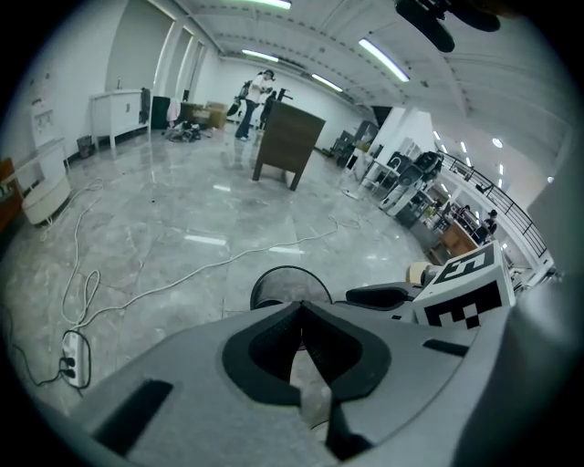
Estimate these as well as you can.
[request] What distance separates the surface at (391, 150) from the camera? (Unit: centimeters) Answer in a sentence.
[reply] The camera sees the surface at (391, 150) at a depth of 282.6cm.
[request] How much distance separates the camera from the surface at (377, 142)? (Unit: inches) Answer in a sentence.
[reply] The distance from the camera to the surface at (377, 142) is 129.2in.
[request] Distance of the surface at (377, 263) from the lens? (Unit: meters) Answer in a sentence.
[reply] The range from the camera to the surface at (377, 263) is 1.071m.
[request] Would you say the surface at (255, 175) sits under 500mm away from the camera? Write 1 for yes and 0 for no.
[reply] 0
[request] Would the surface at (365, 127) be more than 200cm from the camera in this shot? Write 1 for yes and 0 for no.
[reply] 1
